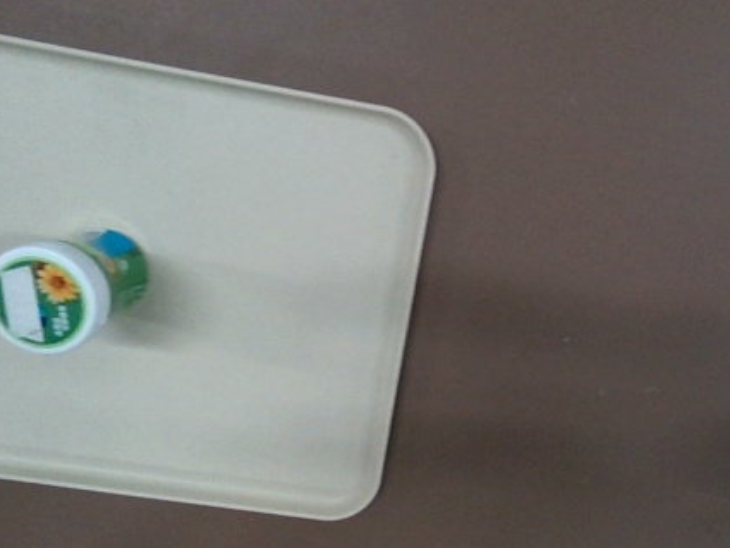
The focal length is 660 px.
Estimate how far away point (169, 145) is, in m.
0.376
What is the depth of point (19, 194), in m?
0.378
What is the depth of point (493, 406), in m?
0.441
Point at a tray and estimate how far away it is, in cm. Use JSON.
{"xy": [241, 389], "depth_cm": 42.3}
